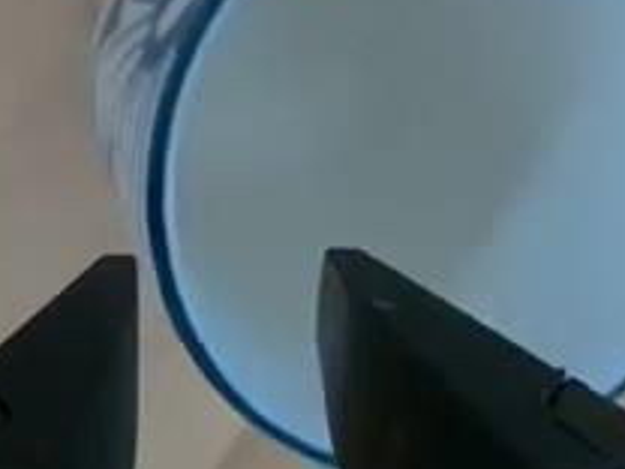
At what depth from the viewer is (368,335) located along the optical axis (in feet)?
0.29

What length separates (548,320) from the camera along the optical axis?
0.16 metres

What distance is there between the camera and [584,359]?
15.4 cm

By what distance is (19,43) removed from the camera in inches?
7.99

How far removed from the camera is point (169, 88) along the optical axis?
0.369 ft

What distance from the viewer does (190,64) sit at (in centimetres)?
11.2

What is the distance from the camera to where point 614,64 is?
151mm

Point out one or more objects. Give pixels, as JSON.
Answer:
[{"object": "white mug", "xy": [440, 130]}]

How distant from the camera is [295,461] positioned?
267mm

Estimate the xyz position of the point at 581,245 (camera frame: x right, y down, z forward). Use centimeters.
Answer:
(4.0, 0.1, 16.0)

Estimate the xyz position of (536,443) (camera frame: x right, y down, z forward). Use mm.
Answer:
(14, 13, 68)
